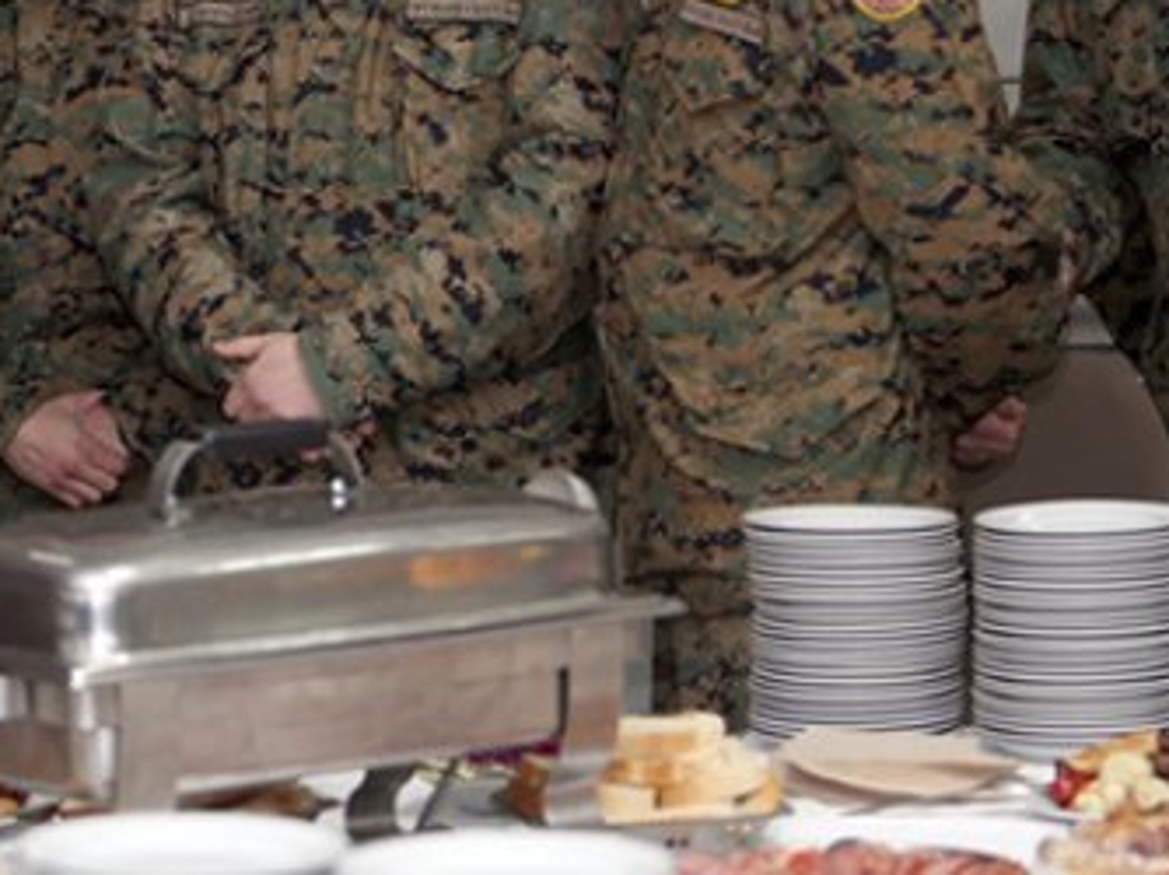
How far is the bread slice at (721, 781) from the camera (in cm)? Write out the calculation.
Edge pixels: (660, 791), (781, 789)
Physical size ≈ 8.8 cm
Apparent size = sqrt((781 - 660)^2 + (791 - 789)^2) = 121 px
Focal length ≈ 3560 px
Distance = focal length * physical size / apparent size = 3560 * 8.8 / 121 = 258.9 cm
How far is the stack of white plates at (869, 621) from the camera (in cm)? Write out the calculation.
Edge pixels: (855, 503), (855, 729)
Physical size ≈ 19.4 cm
Apparent size = 729 - 503 = 226 px
Distance = focal length * physical size / apparent size = 3560 * 19.4 / 226 = 305.6 cm
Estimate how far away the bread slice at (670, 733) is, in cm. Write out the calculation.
Edge pixels: (615, 739), (727, 733)
Physical size ≈ 8.2 cm
Apparent size = sqrt((727 - 615)^2 + (739 - 733)^2) = 112 px
Distance = focal length * physical size / apparent size = 3560 * 8.2 / 112 = 260.6 cm
